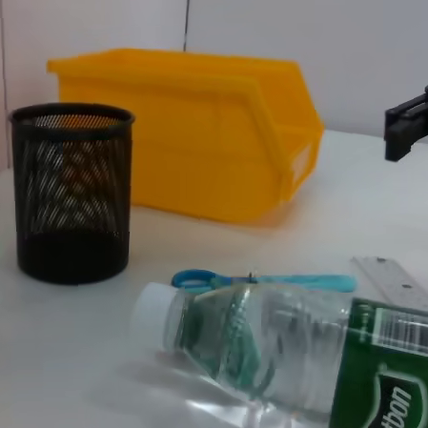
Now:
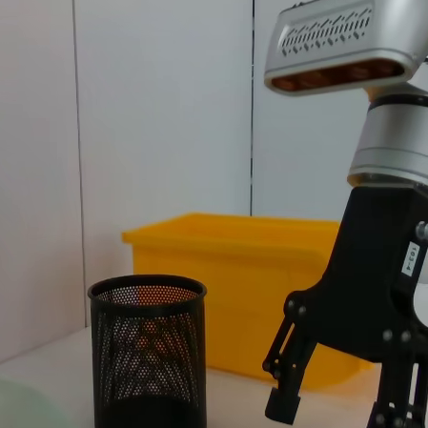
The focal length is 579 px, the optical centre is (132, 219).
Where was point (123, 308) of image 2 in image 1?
[47, 132]
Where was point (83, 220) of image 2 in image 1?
[3, 49]
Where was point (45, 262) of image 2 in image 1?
out of view
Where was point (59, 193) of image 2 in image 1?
out of view
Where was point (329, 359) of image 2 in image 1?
[252, 194]
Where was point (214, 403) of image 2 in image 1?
[139, 236]
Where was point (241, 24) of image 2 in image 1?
out of view
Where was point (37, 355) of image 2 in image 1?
out of view
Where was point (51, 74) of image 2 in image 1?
out of view
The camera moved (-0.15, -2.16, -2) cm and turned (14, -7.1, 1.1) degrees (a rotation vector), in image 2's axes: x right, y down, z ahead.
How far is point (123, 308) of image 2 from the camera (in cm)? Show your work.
In image 1: (47, 132)
Lens distortion: small
Without the rotation = (47, 132) rotated by (-14, 7.1, -1.1) degrees = (120, 276)
Parallax in y = 276 - 308 = -32 px
Pixels from centre = 276 - 219 = 57 px
Depth = (focal length * move down - pixels from centre * move ahead) / parallax = (579 * (-2.16) - 57 * (-2)) / (-32) = (-1250.64 - (-114)) / (-32) = -1136.64 / (-32) = 35.5 cm
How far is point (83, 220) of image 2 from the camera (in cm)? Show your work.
In image 1: (3, 49)
Lens distortion: small
Without the rotation = (3, 49) rotated by (-14, 7.1, -1.1) degrees = (79, 199)
Parallax in y = 199 - 220 = -21 px
Pixels from centre = 199 - 219 = -20 px
Depth = (focal length * move down - pixels from centre * move ahead) / parallax = (579 * (-2.16) - (-20) * (-2)) / (-21) = (-1250.64 - 40) / (-21) = -1290.64 / (-21) = 61.5 cm
